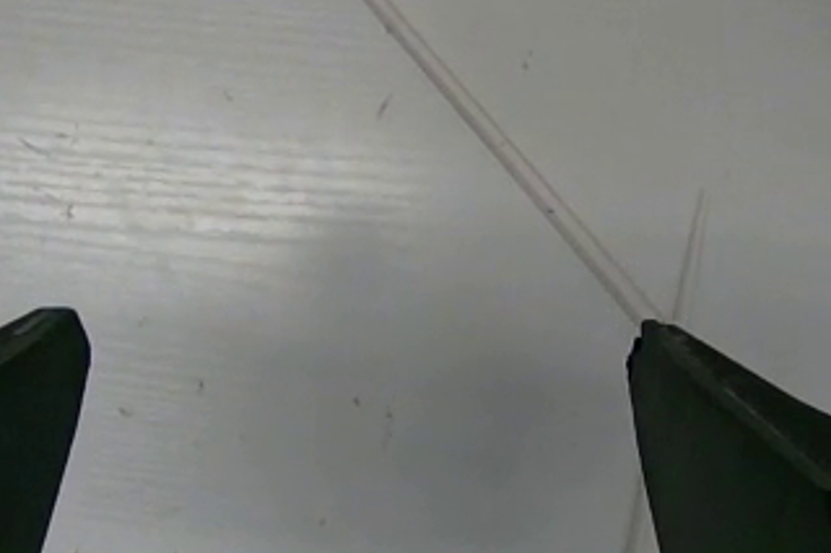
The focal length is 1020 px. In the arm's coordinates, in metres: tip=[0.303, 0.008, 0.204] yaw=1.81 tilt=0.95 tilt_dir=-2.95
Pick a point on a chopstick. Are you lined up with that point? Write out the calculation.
Chopstick: at (447, 73)
Spot straight below the gripper: (336, 314)
Offset right in the image ≈ 0.035 m
Offset up in the image ≈ 0.081 m
Image right, in the arm's axes = (cos(yaw), sin(yaw)) = (cos(1.81), sin(1.81)) = (-0.237, 0.972)
Image up, in the arm's axes = (-sin(yaw), cos(yaw)) = (-0.972, -0.237)
Move = offset right * image right + offset up * image up = 0.035 * (-0.237, 0.972) + 0.081 * (-0.972, -0.237) = (-0.087, 0.015) m
Goal = tip + move = (0.303, 0.008) + (-0.087, 0.015) = (0.216, 0.023) m
Distance to move = sqrt((-0.087)^2 + 0.015^2) = 0.088 m
Lined up (within 0.02 m)? 0.088 >= 0.02, so no
